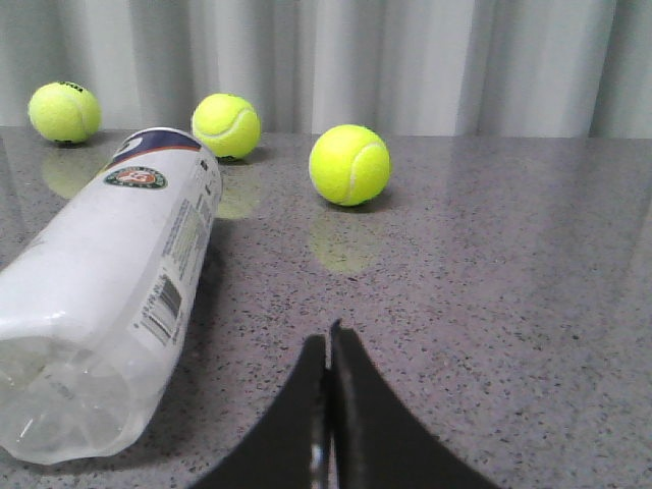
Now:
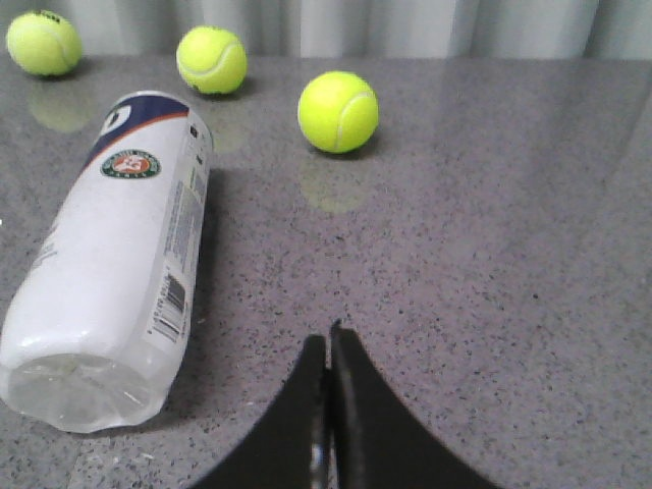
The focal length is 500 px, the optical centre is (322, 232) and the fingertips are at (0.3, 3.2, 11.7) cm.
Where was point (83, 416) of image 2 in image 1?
[45, 439]
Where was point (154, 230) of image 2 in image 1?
[153, 232]
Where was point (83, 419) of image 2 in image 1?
[44, 443]
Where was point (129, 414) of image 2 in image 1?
[102, 438]
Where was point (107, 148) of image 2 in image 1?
[114, 165]
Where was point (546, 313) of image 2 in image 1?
[590, 354]
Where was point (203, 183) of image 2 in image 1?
[209, 213]
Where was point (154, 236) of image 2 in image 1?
[153, 237]
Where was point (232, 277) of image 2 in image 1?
[234, 313]
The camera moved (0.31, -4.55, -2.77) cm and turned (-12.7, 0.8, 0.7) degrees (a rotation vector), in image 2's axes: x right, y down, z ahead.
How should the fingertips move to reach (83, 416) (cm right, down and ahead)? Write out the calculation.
Match in image 1: (45, 439)
Lens distortion: small
Without the rotation = (45, 439) rotated by (12.7, -0.8, -0.7) degrees = (56, 322)
Parallax in y = 322 − 416 = -94 px
Pixels from centre = 322 − 232 = 90 px
Depth = (focal length × move down − pixels from centre × move ahead) / parallax = (500 × (-4.55) − 90 × (-2.77)) / (-94) = (-2275 − (-249.3)) / (-94) = -2025.7 / (-94) = 21.6 cm
Right of the camera ≈ -10.2 cm
Down from the camera ≈ 7.8 cm
From the fingertips = (right, down, depth) − fingertips = (-10.2, 7.8, 21.6) − (0.3, 3.2, 11.7) = (-10.5, 4.6, 9.9) cm
Between the fingers? no
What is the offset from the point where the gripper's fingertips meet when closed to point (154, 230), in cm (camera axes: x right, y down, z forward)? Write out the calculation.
Match in image 1: (153, 232)
Lens distortion: small
Without the rotation = (153, 232) rotated by (12.7, -0.8, -0.7) degrees = (140, 121)
Parallax in y = 121 − 230 = -109 px
Pixels from centre = 121 − 232 = -111 px
Depth = (focal length × move down − pixels from centre × move ahead) / parallax = (500 × (-4.55) − (-111) × (-2.77)) / (-109) = (-2275 − 307.47) / (-109) = -2582.47 / (-109) = 23.7 cm
Right of the camera = (x − centre x) × depth / focal length = (154 − 322) × 23.7 / 500 = -8.0 cm
Down from the camera = (y − centre y) × depth / focal length = (230 − 232) × 23.7 / 500 = -0.1 cm
From the fingertips = (right, down, depth) − fingertips = (-8.0, -0.1, 23.7) − (0.3, 3.2, 11.7) = (-8.3, -3.3, 12.0) cm
Between the fingers? no
